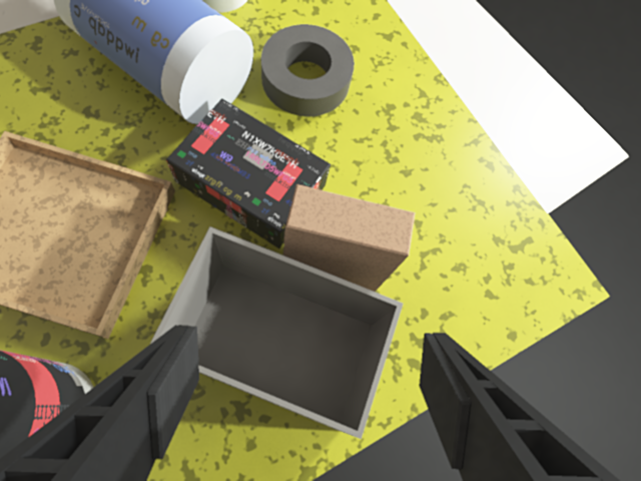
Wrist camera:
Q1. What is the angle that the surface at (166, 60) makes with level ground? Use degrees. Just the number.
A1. 45

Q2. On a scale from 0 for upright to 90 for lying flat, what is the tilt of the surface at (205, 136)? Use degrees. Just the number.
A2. 90

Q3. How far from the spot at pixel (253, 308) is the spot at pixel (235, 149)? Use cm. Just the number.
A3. 9

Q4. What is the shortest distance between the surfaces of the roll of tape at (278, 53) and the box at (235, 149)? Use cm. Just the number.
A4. 3

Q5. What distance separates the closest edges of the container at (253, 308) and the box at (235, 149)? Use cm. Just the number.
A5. 2

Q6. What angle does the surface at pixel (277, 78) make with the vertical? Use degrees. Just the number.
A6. 89

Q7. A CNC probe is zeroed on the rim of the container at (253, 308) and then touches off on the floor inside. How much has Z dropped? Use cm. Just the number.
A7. 5

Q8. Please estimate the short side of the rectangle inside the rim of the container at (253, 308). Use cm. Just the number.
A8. 6

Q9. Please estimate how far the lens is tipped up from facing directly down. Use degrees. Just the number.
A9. 21

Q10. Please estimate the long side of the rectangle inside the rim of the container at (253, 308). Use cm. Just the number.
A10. 9

